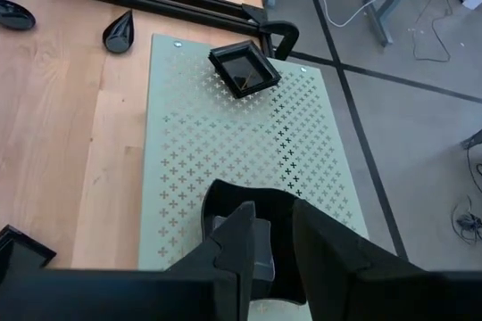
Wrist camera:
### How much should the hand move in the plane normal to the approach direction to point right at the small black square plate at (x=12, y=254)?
26.2 centimeters to the left and 14.8 centimeters down

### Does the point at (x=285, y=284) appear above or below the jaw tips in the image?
Below

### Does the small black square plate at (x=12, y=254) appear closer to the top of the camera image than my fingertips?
No

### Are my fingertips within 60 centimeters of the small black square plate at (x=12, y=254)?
Yes

